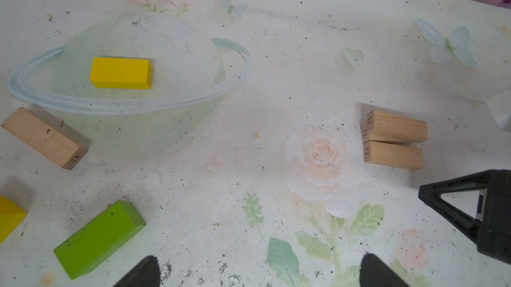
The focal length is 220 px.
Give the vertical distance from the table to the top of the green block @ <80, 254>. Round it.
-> 1 in.
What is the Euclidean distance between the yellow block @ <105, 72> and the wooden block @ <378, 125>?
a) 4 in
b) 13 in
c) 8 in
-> b) 13 in
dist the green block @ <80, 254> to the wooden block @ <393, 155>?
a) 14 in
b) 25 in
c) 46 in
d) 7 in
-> a) 14 in
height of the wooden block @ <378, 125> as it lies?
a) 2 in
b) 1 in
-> b) 1 in
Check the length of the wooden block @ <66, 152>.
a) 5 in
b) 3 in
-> b) 3 in
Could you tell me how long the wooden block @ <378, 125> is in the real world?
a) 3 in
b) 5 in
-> a) 3 in
